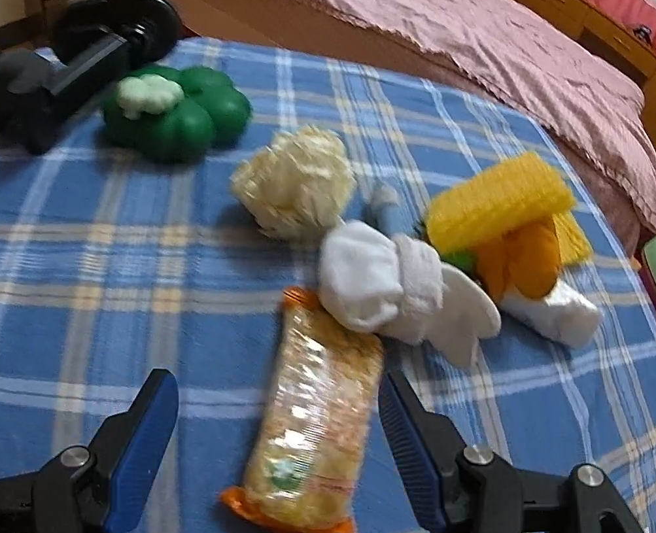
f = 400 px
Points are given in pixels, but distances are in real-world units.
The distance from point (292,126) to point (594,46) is 122 inches.
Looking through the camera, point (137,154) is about 9 inches away.
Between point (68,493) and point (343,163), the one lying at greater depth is point (343,163).
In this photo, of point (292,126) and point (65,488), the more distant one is point (292,126).
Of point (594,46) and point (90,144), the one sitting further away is point (594,46).
